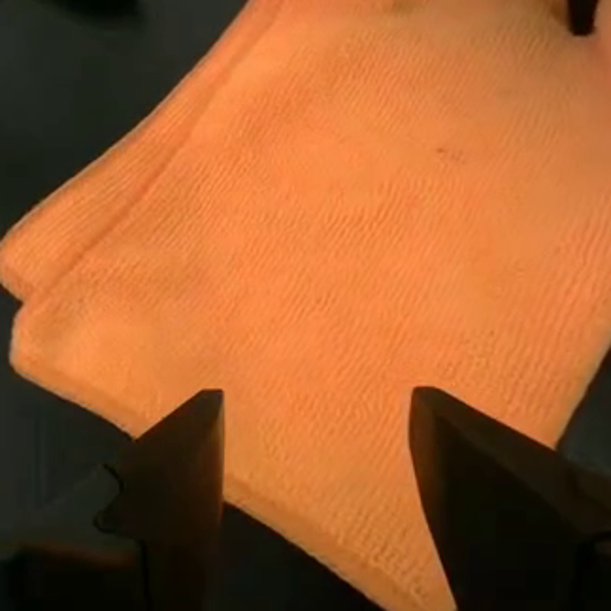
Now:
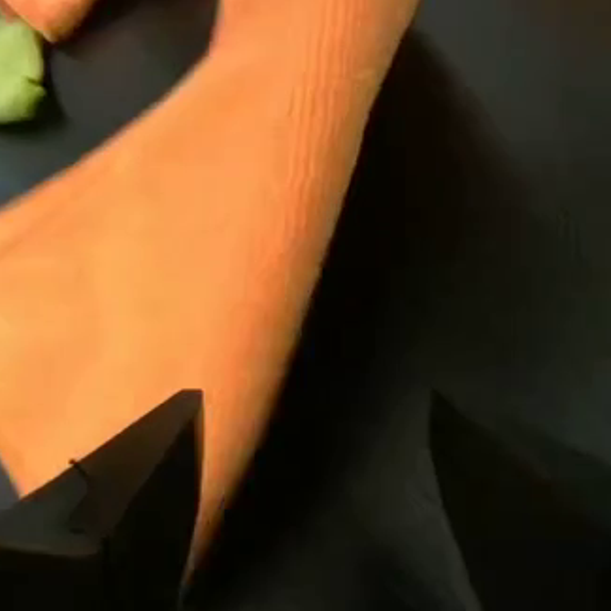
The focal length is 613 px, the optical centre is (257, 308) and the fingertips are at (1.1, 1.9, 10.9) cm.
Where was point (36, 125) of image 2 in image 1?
[105, 6]
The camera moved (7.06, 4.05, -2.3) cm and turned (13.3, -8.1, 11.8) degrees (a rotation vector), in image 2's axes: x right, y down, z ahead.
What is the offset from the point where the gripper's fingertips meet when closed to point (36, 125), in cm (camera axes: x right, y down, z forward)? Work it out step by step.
In image 1: (105, 6)
Lens distortion: small
Corrected for the turn = (105, 6) rotated by (-13.3, 8.1, -11.8) degrees = (164, 197)
Disparity in x = 164 - 36 = 128 px
Pixels from centre = 164 - 257 = -93 px
Depth = (focal length * move right - pixels from centre * move ahead) / disparity = (613 * 7.06 - (-93) * (-2.3)) / 128 = (4327.78 - 213.9) / 128 = 4113.88 / 128 = 32.1 cm
Right of the camera = (x - centre x) * depth / focal length = (36 - 257) * 32.1 / 613 = -11.6 cm
Down from the camera = (y - centre y) * depth / focal length = (125 - 308) * 32.1 / 613 = -9.6 cm
From the fingertips = (right, down, depth) - fingertips = (-11.6, -9.6, 32.1) - (1.1, 1.9, 10.9) = (-12.7, -11.5, 21.2) cm
Between the fingers? no
